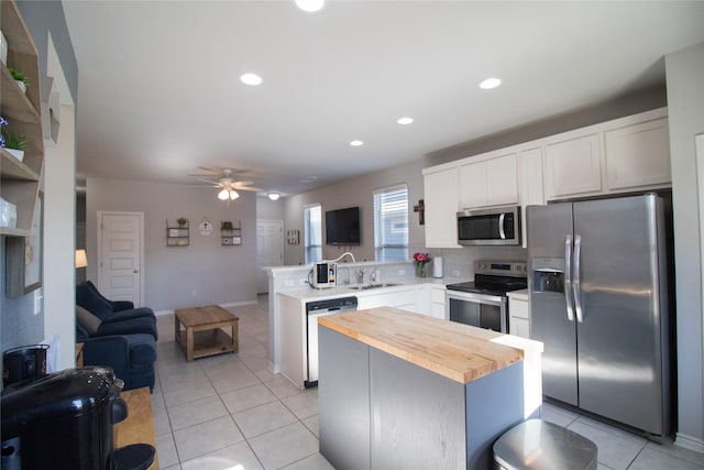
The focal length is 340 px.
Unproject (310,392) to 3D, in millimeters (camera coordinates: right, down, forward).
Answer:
(-396, 1509, 3225)

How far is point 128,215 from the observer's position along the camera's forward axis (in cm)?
643

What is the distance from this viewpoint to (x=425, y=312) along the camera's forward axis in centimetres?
407

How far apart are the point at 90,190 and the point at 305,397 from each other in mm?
5814

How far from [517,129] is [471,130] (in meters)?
0.53

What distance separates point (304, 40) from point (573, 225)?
7.92ft

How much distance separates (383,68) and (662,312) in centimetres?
257

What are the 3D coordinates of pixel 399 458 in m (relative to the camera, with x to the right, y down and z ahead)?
(0.22, 1.04, 1.57)

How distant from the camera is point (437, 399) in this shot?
138 centimetres

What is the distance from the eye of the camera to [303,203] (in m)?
8.40

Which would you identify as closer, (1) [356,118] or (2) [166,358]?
(1) [356,118]

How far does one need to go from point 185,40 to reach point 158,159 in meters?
3.29

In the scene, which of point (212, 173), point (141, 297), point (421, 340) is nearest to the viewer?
point (421, 340)

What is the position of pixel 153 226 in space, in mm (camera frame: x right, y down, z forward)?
(-3942, -175, 6672)

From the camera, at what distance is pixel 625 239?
2.40m

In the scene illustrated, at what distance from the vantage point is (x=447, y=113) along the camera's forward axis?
3.31m

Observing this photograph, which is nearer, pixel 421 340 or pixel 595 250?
pixel 421 340

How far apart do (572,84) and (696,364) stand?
2.18 meters

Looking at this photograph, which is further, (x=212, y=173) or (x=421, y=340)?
(x=212, y=173)

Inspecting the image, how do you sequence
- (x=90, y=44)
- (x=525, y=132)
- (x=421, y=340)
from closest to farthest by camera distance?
(x=421, y=340) → (x=90, y=44) → (x=525, y=132)

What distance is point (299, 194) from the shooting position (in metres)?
8.53

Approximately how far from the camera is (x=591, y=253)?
256 cm

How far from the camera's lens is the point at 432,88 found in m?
2.74
